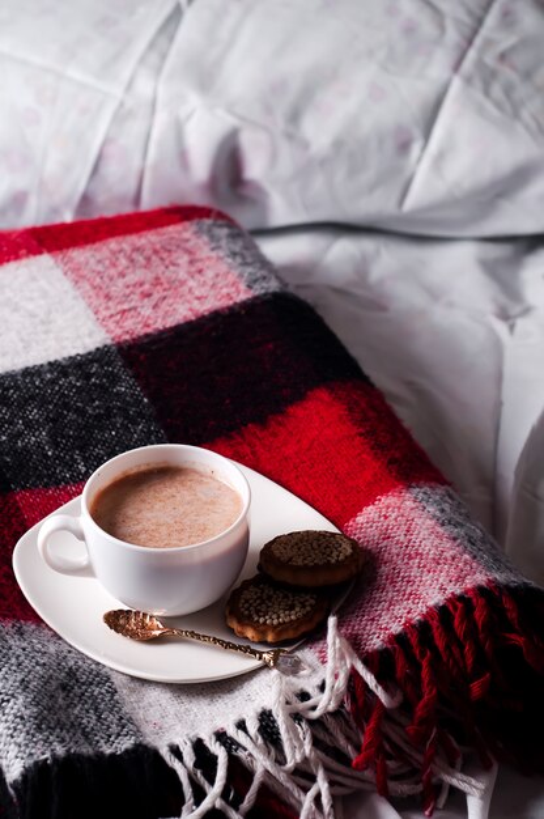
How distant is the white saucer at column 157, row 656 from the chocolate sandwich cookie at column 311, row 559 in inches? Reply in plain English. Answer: Somewhere around 3.8in.
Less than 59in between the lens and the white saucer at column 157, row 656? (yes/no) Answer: yes
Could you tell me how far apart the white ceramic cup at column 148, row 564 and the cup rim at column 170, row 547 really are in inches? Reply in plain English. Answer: Somewhere around 0.9in.
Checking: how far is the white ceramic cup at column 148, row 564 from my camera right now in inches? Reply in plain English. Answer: Roughly 32.6in.
